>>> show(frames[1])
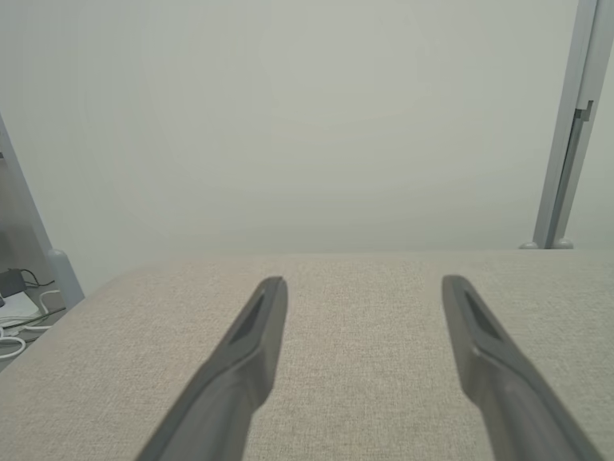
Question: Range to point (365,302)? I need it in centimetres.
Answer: 35.6 centimeters

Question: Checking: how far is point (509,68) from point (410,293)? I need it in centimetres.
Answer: 47.3 centimeters

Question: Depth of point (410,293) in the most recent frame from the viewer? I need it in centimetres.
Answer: 36.3 centimeters

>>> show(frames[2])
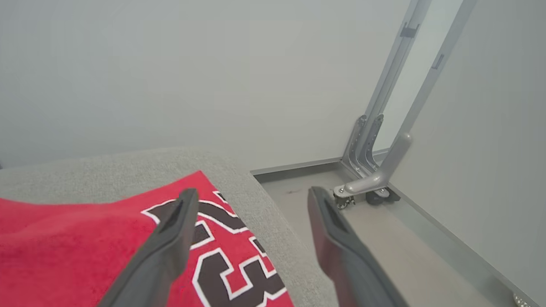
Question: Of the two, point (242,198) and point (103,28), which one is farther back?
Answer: Point (103,28)

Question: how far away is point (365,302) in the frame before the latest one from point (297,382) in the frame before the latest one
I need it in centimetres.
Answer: 11.0 centimeters

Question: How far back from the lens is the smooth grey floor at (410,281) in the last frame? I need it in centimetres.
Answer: 70.3 centimeters

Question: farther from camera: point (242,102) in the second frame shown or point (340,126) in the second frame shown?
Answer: Point (340,126) in the second frame shown

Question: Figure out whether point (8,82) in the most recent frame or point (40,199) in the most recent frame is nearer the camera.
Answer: Point (40,199) in the most recent frame

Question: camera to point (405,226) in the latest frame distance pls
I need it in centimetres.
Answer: 88.2 centimeters

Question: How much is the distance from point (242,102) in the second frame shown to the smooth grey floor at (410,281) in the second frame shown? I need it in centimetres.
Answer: 62.2 centimeters

